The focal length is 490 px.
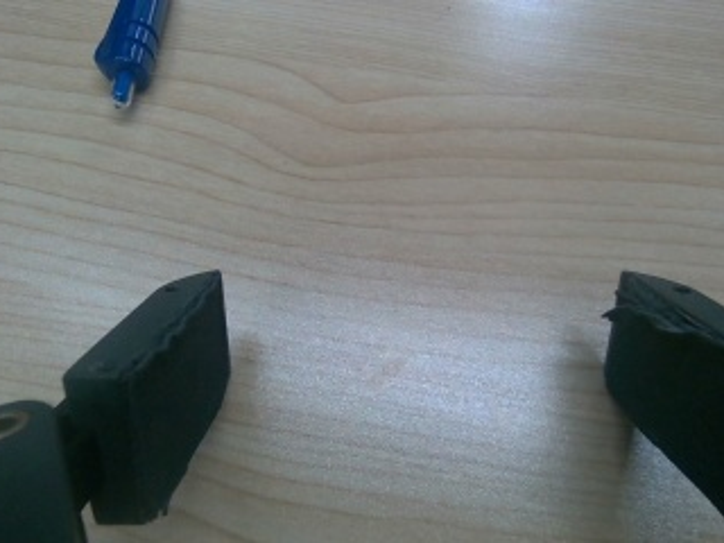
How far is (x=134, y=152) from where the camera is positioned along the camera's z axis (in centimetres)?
13.2

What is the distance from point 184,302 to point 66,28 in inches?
5.36

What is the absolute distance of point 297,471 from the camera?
3.70 inches

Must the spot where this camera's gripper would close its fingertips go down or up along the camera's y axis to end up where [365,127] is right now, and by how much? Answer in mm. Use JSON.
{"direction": "up", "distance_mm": 48}

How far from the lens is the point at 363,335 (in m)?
0.11

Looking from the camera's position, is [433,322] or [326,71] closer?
[433,322]

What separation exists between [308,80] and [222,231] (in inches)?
2.19

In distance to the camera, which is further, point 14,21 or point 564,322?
point 14,21

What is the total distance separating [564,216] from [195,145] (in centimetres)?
9.8

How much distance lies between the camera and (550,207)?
122 mm

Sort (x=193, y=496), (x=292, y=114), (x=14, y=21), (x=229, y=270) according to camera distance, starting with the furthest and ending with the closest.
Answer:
(x=14, y=21)
(x=292, y=114)
(x=229, y=270)
(x=193, y=496)

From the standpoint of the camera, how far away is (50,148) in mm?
134

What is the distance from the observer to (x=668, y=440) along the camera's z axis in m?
0.08

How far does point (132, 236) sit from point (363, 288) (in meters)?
0.06

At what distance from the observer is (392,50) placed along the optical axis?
0.15 meters

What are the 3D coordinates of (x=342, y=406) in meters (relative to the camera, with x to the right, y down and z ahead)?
(-0.004, 0.027, 0.100)

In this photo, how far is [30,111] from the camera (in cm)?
14.1

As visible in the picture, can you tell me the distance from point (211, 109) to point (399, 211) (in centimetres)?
6.3

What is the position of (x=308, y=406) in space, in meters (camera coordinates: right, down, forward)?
(-0.011, 0.027, 0.100)

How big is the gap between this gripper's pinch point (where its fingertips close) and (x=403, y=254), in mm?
13

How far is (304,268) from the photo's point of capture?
0.12 metres

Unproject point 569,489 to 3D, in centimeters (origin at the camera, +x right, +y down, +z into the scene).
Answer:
(3.9, 4.1, 9.1)

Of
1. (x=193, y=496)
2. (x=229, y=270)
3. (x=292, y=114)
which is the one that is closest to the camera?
(x=193, y=496)

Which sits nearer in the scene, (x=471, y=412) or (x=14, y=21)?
(x=471, y=412)

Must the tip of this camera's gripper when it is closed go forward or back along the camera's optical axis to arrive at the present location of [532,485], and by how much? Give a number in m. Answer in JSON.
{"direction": "back", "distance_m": 0.020}

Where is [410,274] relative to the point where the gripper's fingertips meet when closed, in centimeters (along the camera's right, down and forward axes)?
(0.0, -0.8, 0.1)
